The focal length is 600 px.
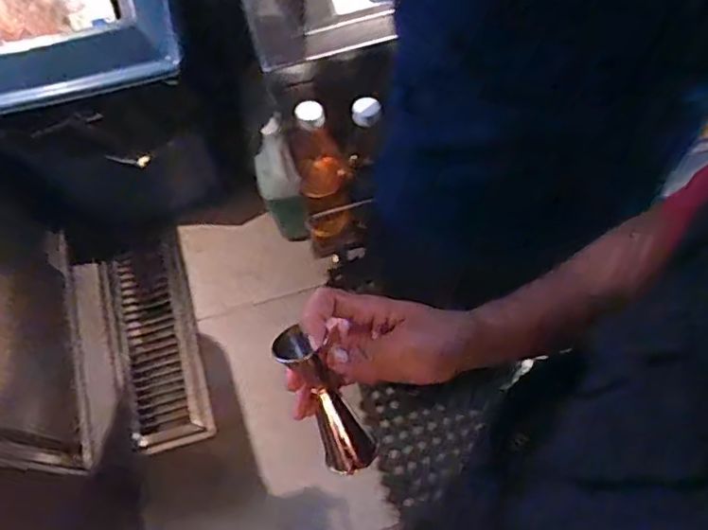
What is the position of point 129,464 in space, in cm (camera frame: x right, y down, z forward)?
(-54.4, 48.2, 144.7)

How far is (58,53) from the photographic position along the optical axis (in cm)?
107.1

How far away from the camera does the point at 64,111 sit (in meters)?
1.189

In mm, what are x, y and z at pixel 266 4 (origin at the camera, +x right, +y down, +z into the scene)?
(-118, -352, 809)

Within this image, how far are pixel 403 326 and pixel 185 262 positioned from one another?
4.304ft

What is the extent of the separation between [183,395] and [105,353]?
8.76 inches

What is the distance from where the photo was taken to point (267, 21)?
2.720 feet

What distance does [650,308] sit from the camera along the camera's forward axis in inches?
12.23

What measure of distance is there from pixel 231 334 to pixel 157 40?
2.422 ft

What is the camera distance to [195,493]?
147.7cm

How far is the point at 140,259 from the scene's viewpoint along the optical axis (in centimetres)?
162.7

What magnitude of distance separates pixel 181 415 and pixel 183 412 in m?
0.010

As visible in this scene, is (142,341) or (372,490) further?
(142,341)

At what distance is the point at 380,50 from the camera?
78.5 cm

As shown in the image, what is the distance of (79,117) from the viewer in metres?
1.193

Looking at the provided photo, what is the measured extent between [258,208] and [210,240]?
6.39 inches

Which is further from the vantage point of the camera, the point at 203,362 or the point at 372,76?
the point at 203,362

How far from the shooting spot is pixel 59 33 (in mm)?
1050

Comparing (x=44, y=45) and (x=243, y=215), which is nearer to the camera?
(x=44, y=45)

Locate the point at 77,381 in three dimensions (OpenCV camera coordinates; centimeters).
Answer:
(-68.1, 28.8, 147.3)

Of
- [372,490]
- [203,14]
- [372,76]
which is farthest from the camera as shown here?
[372,490]

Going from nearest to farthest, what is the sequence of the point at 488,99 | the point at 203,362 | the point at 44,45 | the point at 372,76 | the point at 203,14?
the point at 488,99 → the point at 372,76 → the point at 44,45 → the point at 203,14 → the point at 203,362

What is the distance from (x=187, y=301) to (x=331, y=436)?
4.053ft
